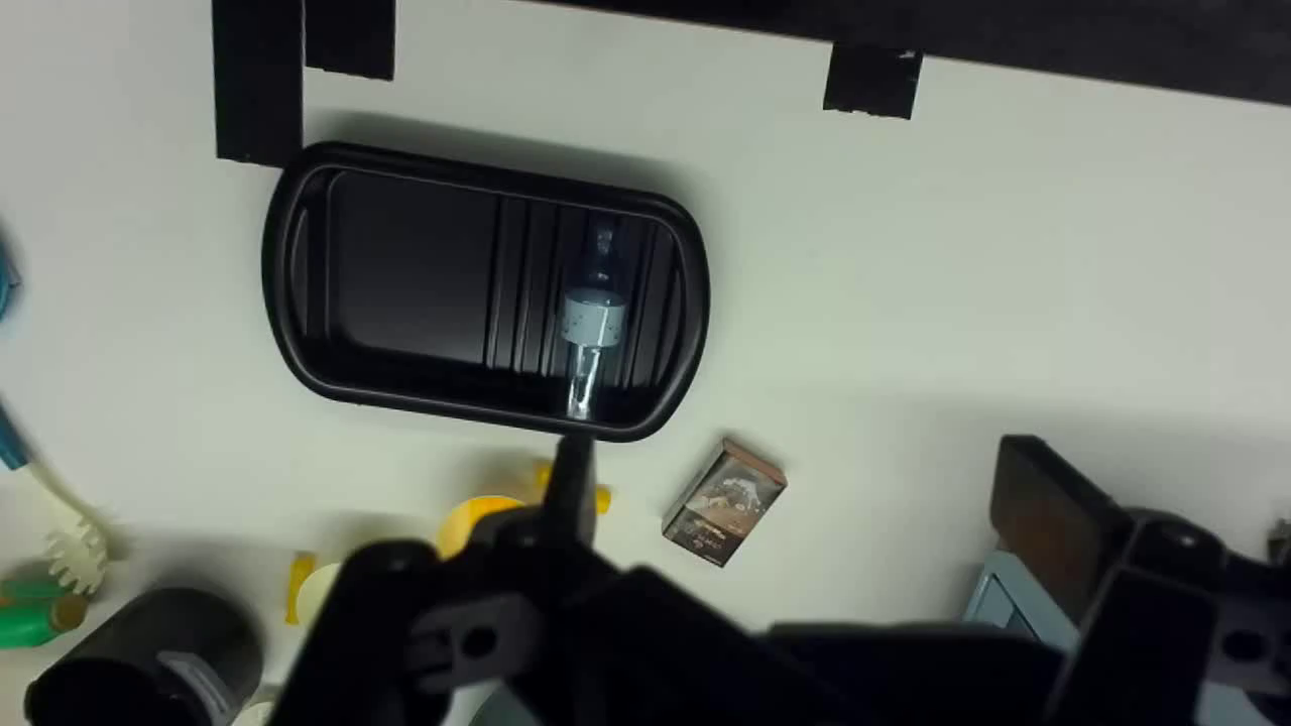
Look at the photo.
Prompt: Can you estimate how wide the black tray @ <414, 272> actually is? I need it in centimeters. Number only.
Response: 15.0

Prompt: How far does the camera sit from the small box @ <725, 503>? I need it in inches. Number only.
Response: 18.7

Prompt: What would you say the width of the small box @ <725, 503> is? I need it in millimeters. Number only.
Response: 52

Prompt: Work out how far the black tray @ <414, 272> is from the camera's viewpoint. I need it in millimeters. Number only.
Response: 449

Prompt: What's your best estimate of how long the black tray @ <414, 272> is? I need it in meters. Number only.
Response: 0.257

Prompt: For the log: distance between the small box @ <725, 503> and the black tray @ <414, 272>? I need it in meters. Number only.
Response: 0.242

